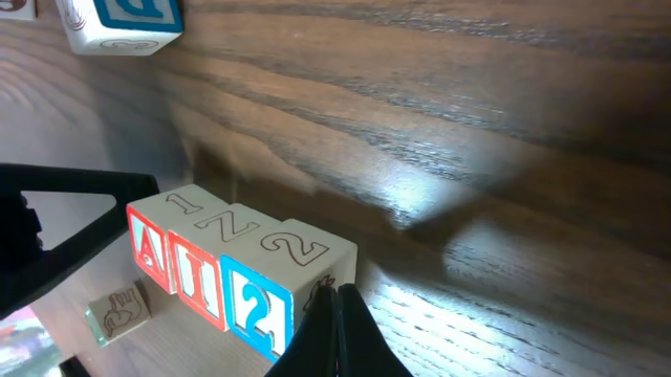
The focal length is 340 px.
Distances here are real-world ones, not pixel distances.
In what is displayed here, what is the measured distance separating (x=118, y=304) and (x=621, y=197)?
0.277m

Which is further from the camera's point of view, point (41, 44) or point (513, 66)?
point (41, 44)

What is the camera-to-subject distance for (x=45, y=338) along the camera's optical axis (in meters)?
1.026

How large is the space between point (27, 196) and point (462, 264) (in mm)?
483

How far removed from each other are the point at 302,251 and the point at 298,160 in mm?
30

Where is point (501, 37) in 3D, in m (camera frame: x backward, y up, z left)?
(-0.068, 0.030, -0.034)

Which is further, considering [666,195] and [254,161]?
[254,161]

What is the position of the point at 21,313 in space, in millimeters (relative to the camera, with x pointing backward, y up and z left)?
(-981, -369, 903)

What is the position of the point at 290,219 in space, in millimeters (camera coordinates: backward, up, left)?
(-121, -12, 15)

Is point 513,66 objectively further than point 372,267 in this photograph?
No

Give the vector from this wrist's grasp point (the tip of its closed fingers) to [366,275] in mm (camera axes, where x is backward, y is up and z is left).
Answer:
(-14, 6, -11)

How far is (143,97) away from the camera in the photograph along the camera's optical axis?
0.538 feet

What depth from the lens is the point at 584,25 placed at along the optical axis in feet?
0.198

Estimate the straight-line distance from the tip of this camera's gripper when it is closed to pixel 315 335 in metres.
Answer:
0.030

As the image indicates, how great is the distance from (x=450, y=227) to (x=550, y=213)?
2.3cm

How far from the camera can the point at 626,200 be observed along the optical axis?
0.064 meters

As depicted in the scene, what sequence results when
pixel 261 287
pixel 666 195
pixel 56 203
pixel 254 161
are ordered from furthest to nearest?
pixel 56 203 > pixel 254 161 > pixel 261 287 > pixel 666 195

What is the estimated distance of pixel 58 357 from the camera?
3.446ft

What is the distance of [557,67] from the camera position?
0.064 meters

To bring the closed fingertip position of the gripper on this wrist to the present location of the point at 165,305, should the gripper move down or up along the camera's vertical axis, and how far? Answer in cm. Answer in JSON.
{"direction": "down", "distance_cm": 4.3}

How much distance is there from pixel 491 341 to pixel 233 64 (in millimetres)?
117

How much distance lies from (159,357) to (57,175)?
18.8 centimetres

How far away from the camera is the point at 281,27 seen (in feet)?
0.333

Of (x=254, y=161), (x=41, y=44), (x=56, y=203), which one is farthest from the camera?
(x=56, y=203)

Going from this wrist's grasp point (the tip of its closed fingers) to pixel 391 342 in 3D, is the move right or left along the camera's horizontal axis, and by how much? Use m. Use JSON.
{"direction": "right", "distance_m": 0.019}

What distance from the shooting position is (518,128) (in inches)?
2.80

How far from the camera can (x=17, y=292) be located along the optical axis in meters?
0.125
